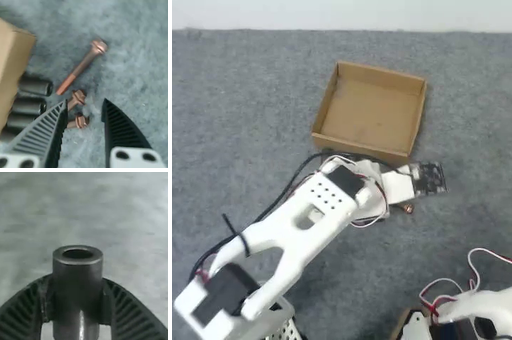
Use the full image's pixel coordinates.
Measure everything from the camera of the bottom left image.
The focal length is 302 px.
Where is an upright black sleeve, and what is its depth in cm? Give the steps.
Location: (77, 277)
Endpoints: (51, 297), (104, 297)
Apparent size = 104 − 51 = 53 px
Actual size ≈ 2.1 cm
Distance from the camera = focal length × actual size ÷ apparent size = 302 × 2.1 ÷ 53 = 12.0 cm
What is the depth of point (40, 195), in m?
0.146
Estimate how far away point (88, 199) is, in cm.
15.2
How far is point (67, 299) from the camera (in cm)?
11.5
